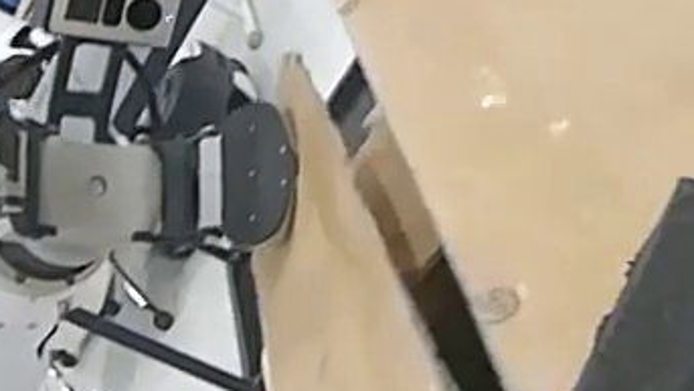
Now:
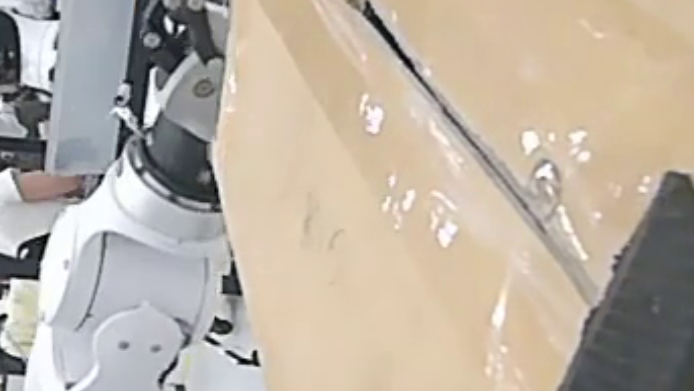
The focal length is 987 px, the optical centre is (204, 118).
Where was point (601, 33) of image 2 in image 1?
out of view
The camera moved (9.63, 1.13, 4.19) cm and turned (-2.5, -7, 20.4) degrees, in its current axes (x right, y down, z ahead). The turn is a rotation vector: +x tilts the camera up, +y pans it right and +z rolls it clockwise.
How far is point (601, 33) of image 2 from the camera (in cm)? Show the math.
Same point in image 1: out of view, so can't triangulate
Depth by eye ≈ 13.8 cm
